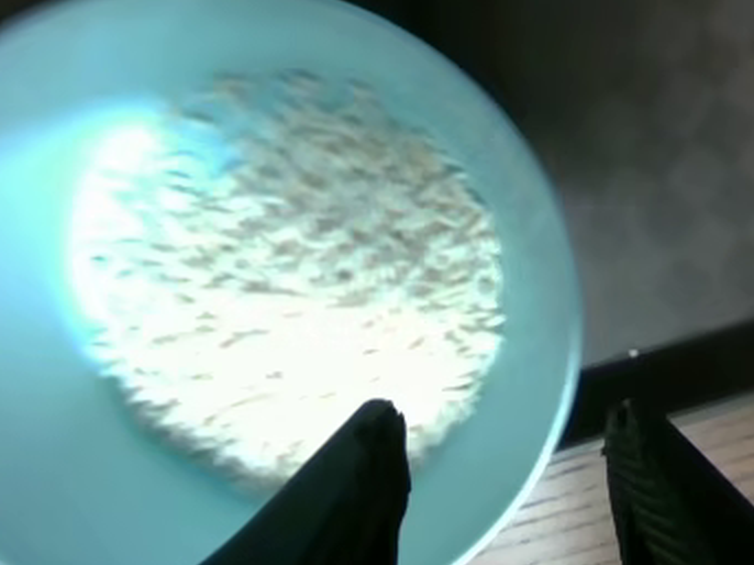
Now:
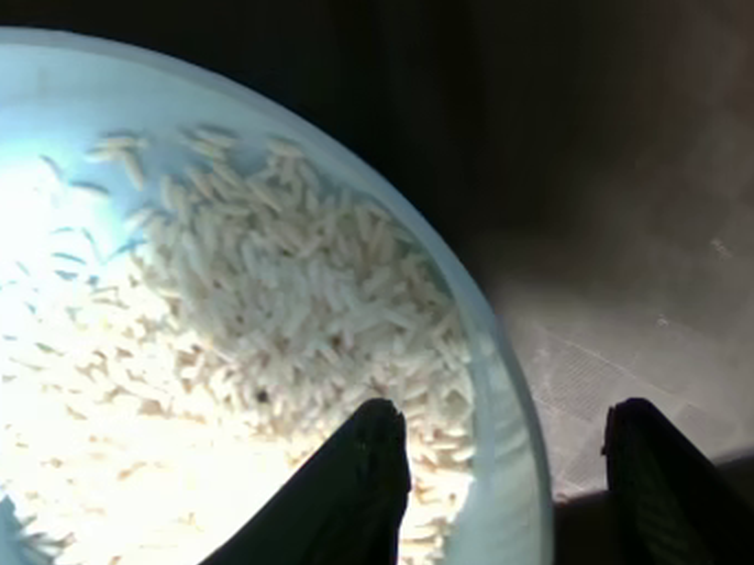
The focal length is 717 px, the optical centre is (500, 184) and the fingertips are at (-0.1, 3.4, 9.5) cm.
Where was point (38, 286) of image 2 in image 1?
[155, 198]
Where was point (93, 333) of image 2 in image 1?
[202, 233]
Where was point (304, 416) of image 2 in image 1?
[376, 290]
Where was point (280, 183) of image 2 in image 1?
[355, 118]
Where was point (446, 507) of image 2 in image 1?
[479, 362]
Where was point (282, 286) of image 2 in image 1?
[358, 195]
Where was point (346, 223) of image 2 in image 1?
[405, 148]
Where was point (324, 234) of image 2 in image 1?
[388, 156]
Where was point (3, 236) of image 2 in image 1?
[125, 159]
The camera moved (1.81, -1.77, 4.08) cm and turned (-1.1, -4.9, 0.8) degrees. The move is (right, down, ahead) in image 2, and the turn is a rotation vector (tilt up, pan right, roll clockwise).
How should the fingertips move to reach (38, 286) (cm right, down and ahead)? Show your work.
Same point in image 1: (155, 198)
Lens distortion: small
Without the rotation = (155, 198) rotated by (1.1, 4.9, -0.8) degrees = (228, 188)
Parallax in x = 228 − 38 = 190 px
Pixels from centre = 228 − 500 = -272 px
Depth = (focal length × move right − pixels from centre × move ahead) / parallax = (717 × 1.81 − (-272) × 4.08) / 190 = (1297.77 − (-1109.76)) / 190 = 2407.53 / 190 = 12.7 cm
Right of the camera = (x − centre x) × depth / focal length = (38 − 500) × 12.7 / 717 = -8.2 cm
Down from the camera = (y − centre y) × depth / focal length = (286 − 184) × 12.7 / 717 = 1.8 cm
Offset = (right, down, depth) − fingertips = (-8.2, 1.8, 12.7) − (-0.1, 3.4, 9.5) = (-8.1, -1.6, 3.2) cm
Would closing now pinch that exact spot? no
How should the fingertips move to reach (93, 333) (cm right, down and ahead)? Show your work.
Same point in image 1: (202, 233)
Lens distortion: small
Without the rotation = (202, 233) rotated by (1.1, 4.9, -0.8) degrees = (272, 221)
Parallax in x = 272 − 93 = 179 px
Pixels from centre = 272 − 500 = -228 px
Depth = (focal length × move right − pixels from centre × move ahead) / parallax = (717 × 1.81 − (-228) × 4.08) / 179 = (1297.77 − (-930.24)) / 179 = 2228.01 / 179 = 12.4 cm
Right of the camera = (x − centre x) × depth / focal length = (93 − 500) × 12.4 / 717 = -7.0 cm
Down from the camera = (y − centre y) × depth / focal length = (333 − 184) × 12.4 / 717 = 2.6 cm
Offset = (right, down, depth) − fingertips = (-7.0, 2.6, 12.4) − (-0.1, 3.4, 9.5) = (-6.9, -0.8, 2.9) cm
Would closing now pinch that exact spot? no
